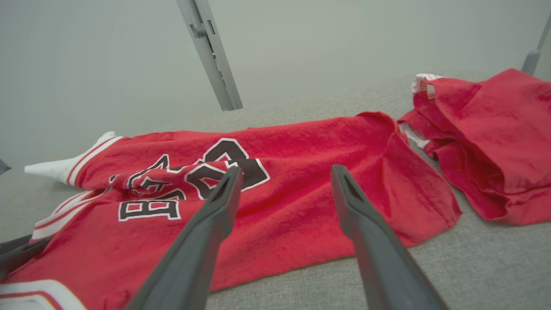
The nearer to the camera, of point <86, 54> and point <465, 89>, is point <465, 89>.
Looking through the camera, point <107, 248> is about 19.6 cm away.
The depth at point <344, 6> is 55.1 cm.
